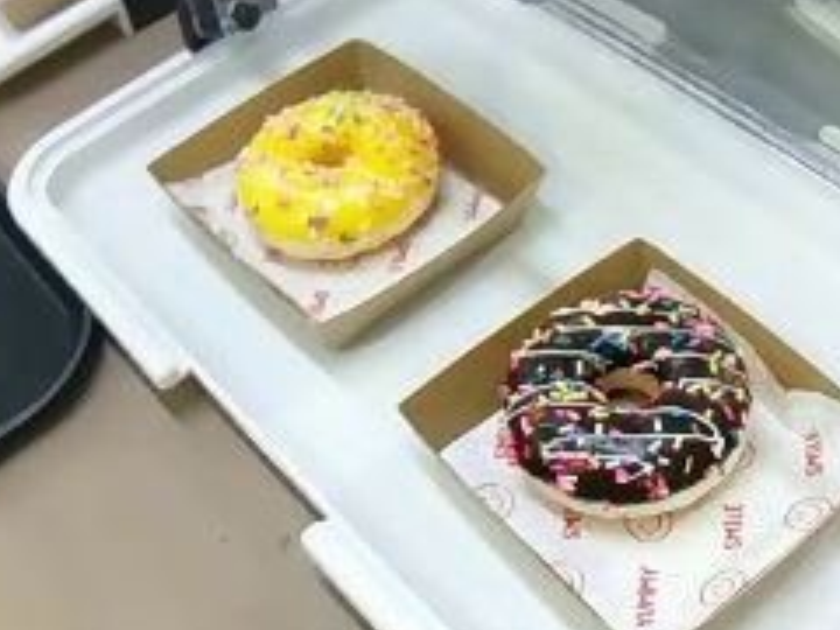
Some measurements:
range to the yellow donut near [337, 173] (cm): 54.7
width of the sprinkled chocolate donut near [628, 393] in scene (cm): 8.9
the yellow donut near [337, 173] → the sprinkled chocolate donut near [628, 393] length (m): 0.159
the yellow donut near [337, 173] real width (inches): 3.5
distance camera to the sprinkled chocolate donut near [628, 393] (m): 0.474
